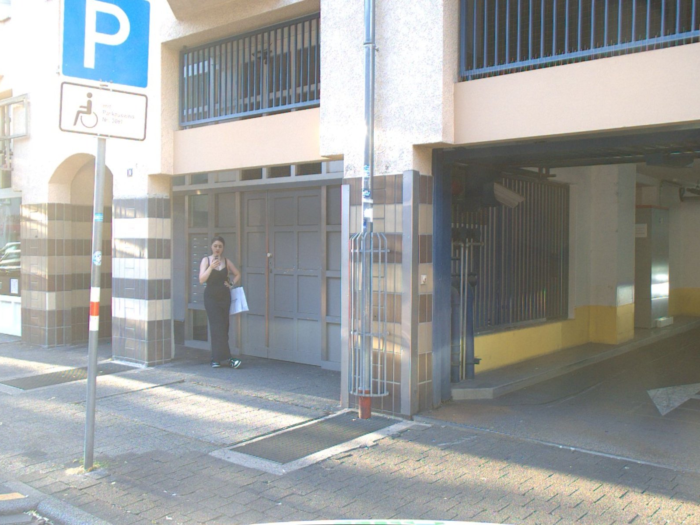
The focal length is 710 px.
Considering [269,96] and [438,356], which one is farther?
[269,96]

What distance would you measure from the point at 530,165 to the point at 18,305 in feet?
28.3

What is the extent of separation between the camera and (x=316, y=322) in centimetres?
887

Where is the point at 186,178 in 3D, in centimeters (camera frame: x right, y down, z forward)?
(-241, -118, 1044)

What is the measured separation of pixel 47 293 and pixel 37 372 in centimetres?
199

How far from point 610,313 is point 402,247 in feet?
16.0

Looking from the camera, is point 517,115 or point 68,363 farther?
point 68,363

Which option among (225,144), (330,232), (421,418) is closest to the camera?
(421,418)

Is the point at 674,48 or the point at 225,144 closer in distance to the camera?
the point at 674,48

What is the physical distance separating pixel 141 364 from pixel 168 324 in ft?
1.85

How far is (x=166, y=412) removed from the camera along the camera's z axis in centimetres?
661

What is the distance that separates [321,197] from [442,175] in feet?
8.61

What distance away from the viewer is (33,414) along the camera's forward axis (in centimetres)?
652

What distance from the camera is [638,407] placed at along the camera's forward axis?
6517mm

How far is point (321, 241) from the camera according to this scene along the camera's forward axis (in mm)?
8825

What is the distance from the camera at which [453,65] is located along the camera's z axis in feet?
19.7

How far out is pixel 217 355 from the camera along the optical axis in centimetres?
867

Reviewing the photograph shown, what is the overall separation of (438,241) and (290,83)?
147 inches

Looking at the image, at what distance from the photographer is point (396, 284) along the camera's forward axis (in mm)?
6256

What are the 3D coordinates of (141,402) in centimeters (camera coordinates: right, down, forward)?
(-205, 132, 697)

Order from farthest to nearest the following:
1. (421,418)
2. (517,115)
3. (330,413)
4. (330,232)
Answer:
1. (330,232)
2. (330,413)
3. (421,418)
4. (517,115)

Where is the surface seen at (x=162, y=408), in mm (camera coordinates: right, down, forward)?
(-1775, 1315, 6680)

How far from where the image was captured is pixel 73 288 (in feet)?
35.9
